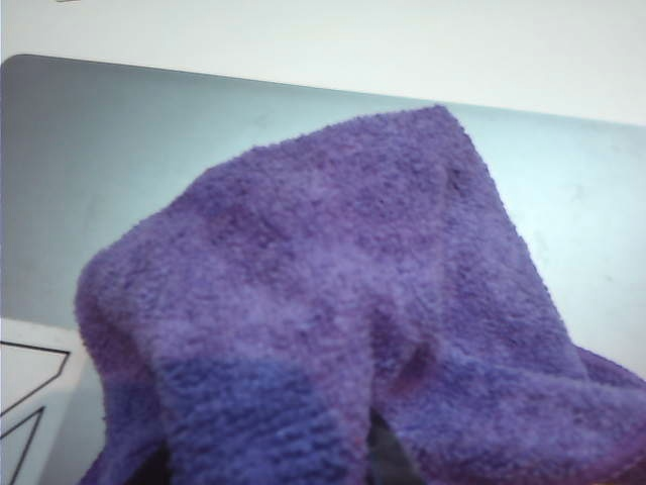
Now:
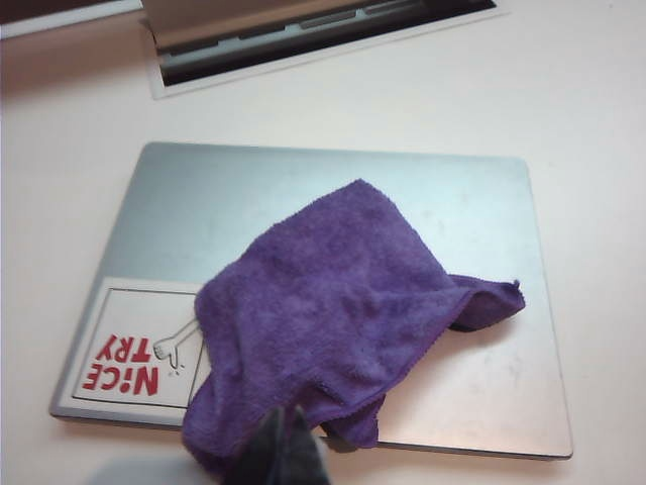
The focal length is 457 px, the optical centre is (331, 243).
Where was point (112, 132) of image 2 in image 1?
out of view
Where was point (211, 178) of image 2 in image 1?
[121, 117]
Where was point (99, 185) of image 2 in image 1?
out of view
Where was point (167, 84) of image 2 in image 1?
out of view
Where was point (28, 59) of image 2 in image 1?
out of view
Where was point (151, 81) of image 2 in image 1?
out of view
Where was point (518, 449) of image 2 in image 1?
out of view
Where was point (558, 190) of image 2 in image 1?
out of view
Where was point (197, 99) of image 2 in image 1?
[129, 5]
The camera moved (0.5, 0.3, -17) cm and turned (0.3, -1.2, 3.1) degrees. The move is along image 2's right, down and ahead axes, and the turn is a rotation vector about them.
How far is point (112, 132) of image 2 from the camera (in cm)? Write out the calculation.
Same point in image 1: out of view, so can't triangulate
Depth ≈ 44.2 cm
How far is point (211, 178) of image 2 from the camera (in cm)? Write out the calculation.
Same point in image 1: (121, 117)
Lens distortion: small
Without the rotation = (121, 117) rotated by (-0.3, 1.2, -3.1) degrees = (126, 132)
Parallax in x = 126 - 211 = -85 px
Pixels from centre = 126 - 331 = -205 px
Depth = (focal length × move right - pixels from centre × move ahead) / parallax = (457 × 0.5 - (-205) × (-17)) / (-85) = (228.5 - 3485) / (-85) = -3256.5 / (-85) = 38.3 cm
